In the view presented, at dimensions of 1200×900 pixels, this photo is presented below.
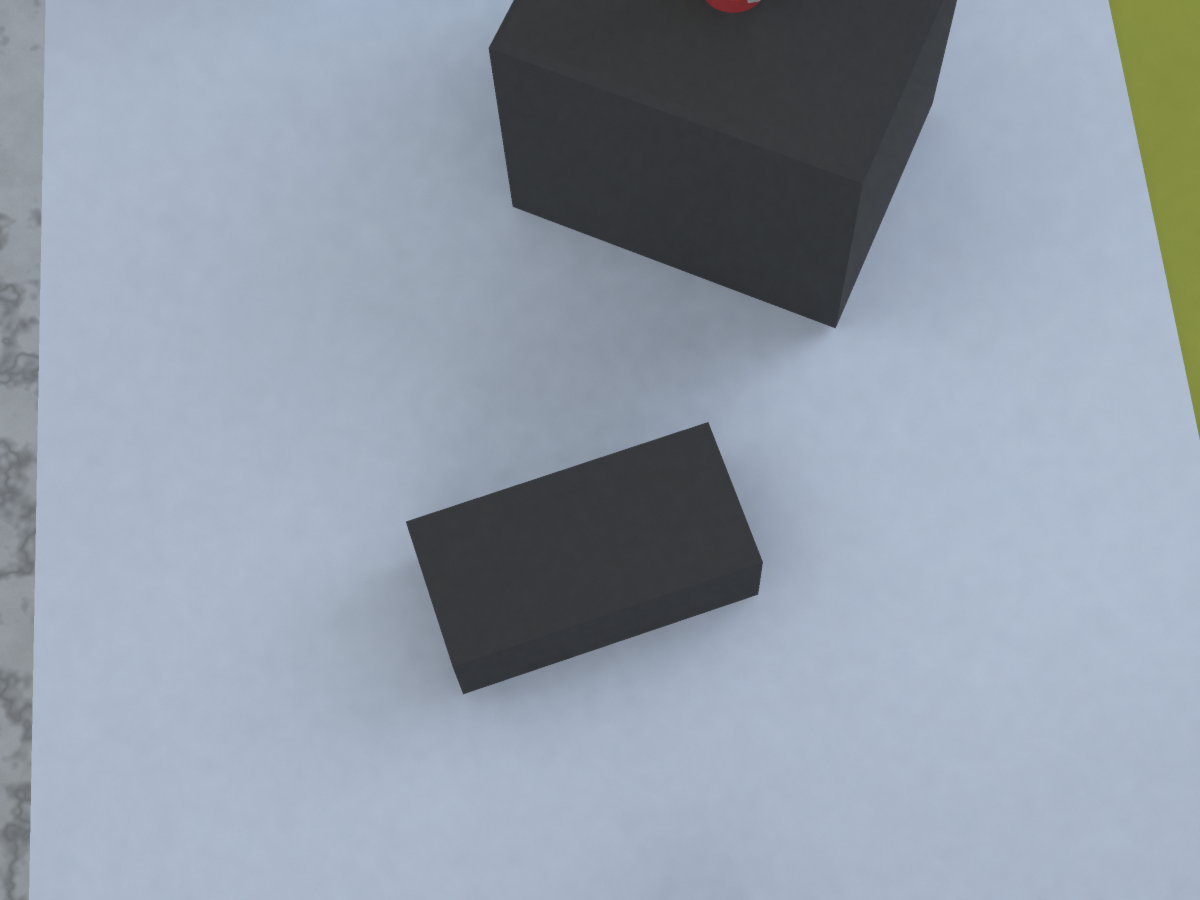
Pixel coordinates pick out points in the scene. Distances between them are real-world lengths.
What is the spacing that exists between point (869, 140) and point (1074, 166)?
112 mm

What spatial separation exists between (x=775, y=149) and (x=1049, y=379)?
0.368ft

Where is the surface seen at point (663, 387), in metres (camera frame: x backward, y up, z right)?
(-0.523, 0.016, 0.017)

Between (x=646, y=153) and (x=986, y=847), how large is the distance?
18.5cm

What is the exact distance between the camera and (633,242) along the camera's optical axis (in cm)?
53.0

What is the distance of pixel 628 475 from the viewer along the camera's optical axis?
486mm

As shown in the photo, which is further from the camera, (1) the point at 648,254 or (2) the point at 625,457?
(1) the point at 648,254

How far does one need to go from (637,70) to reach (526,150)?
0.05 metres

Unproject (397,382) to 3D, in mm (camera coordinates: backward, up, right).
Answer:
(-526, 18, -53)

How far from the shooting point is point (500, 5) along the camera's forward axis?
0.57 m

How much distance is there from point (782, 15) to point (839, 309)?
0.08m

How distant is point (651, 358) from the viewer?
1.725 feet

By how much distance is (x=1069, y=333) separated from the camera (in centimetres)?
52.5

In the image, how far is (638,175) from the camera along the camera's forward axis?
0.49 m

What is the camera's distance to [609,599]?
1.558 ft

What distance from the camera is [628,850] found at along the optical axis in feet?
1.57

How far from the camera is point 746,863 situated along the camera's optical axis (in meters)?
0.48

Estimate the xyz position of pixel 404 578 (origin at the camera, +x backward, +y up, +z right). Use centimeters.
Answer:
(-50.6, -3.2, -4.9)

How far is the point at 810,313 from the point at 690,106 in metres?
0.09
